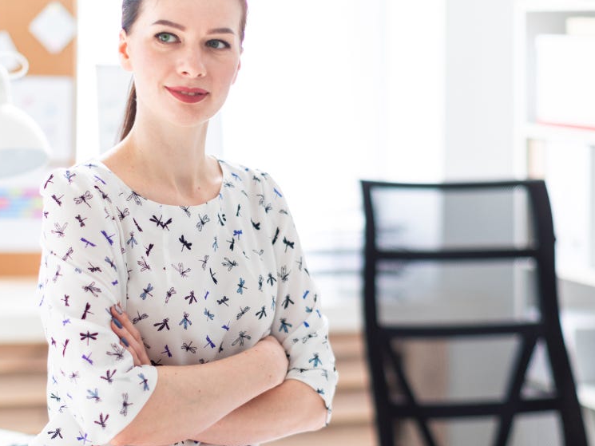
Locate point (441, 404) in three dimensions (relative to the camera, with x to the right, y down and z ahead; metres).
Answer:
(0.31, 0.40, 2.28)

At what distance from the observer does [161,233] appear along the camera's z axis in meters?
1.35

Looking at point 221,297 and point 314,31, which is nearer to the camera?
point 221,297

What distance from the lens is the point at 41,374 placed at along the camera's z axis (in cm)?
307

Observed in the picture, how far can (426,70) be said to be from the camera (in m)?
3.42

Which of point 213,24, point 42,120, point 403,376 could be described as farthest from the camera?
point 42,120

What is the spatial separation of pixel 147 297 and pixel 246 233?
194mm

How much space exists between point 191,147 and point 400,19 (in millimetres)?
2231

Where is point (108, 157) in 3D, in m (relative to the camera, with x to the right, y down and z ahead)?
(-0.25, -0.09, 1.39)

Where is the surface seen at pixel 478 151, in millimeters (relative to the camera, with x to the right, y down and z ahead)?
(585, -232, 3397)

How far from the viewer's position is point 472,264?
3427mm

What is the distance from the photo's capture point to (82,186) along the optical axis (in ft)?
4.31

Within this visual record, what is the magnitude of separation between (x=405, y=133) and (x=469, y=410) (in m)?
1.44

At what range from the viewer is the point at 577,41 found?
281 centimetres

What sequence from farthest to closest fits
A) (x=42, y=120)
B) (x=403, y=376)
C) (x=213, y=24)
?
(x=42, y=120)
(x=403, y=376)
(x=213, y=24)

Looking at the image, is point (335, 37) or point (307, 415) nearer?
point (307, 415)

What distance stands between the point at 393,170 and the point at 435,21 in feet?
1.74

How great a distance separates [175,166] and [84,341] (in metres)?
0.28

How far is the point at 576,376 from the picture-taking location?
2989 mm

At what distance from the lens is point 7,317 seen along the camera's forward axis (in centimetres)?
299

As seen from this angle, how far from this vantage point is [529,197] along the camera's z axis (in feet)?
7.53

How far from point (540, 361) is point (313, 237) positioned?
0.83 m
